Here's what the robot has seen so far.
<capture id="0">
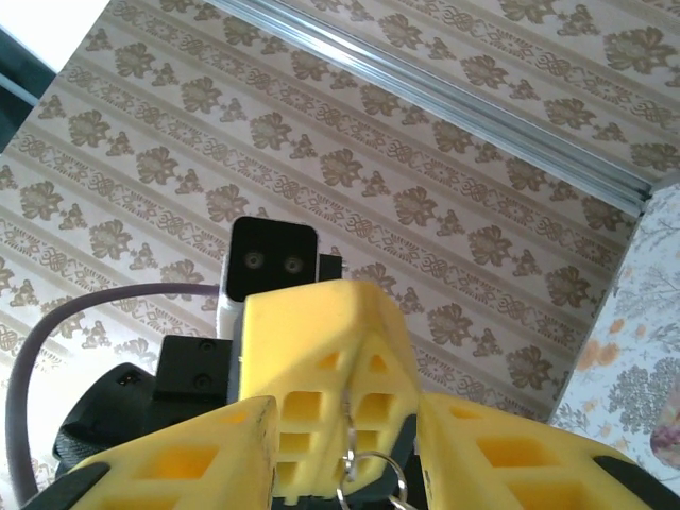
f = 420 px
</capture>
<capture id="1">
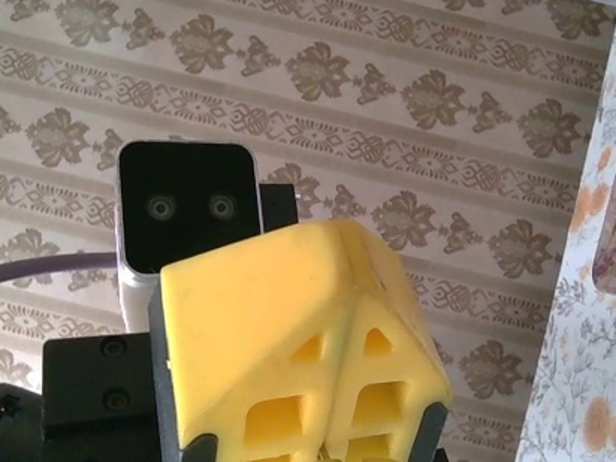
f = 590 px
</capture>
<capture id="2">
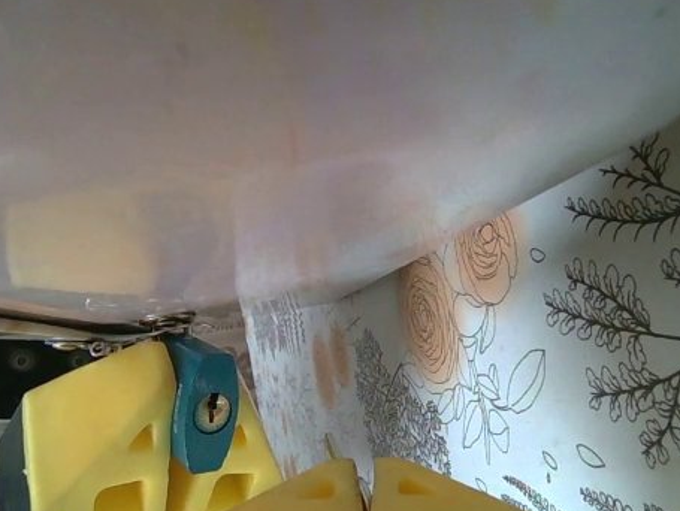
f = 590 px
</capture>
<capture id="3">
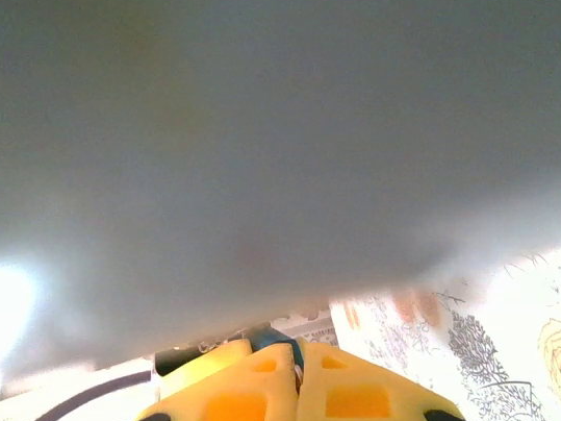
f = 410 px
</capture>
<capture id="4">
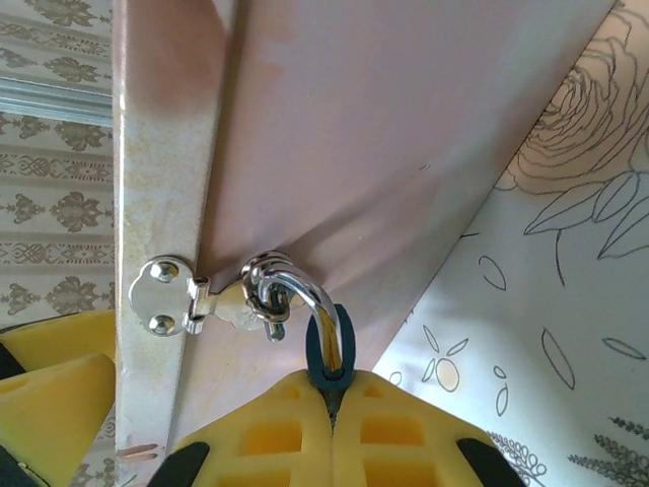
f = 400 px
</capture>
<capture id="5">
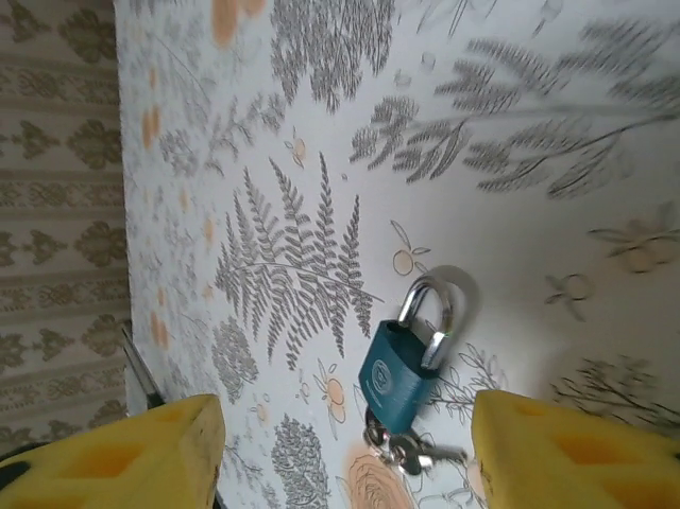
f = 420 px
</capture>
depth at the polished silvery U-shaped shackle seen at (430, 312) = 120mm
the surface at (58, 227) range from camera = 568mm
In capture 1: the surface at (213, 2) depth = 688mm
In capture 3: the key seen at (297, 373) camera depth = 77mm
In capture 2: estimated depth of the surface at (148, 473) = 120mm
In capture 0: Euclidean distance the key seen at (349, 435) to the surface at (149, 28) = 834mm
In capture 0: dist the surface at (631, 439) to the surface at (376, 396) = 423mm
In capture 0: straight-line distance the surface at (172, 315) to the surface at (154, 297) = 42mm
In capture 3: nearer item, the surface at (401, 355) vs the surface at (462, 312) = the surface at (462, 312)
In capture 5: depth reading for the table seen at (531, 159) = 92mm
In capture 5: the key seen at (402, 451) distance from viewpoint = 132mm
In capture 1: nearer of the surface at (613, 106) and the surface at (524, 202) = the surface at (613, 106)
